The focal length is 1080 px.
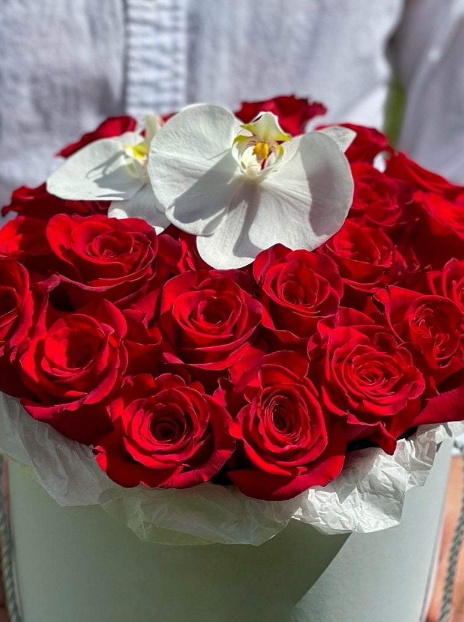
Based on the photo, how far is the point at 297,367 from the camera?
60 centimetres

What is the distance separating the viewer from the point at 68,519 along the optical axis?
65 cm

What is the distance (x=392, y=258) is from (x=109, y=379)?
0.63 feet

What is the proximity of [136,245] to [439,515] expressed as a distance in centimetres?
28

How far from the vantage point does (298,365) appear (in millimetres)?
598

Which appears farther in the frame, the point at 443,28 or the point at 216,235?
the point at 443,28

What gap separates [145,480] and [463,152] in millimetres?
684

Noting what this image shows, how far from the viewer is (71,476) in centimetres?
61

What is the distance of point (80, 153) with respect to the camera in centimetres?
71

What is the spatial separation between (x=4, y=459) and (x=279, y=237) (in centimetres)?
29

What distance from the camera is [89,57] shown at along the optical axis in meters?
0.95

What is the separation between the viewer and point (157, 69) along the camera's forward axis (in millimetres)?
961

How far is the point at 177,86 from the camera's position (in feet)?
3.20

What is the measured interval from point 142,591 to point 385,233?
0.27m

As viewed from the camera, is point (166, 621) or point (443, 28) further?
point (443, 28)

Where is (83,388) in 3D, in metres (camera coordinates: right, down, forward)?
(-0.08, 0.04, 0.59)

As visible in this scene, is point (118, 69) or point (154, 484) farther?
point (118, 69)

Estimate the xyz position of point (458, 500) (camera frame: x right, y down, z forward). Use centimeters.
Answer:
(19, 16, 91)

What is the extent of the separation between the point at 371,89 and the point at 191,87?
0.67ft

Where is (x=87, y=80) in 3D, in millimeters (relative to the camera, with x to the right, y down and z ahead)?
(-129, -205, 959)

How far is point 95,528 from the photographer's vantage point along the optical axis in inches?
25.3
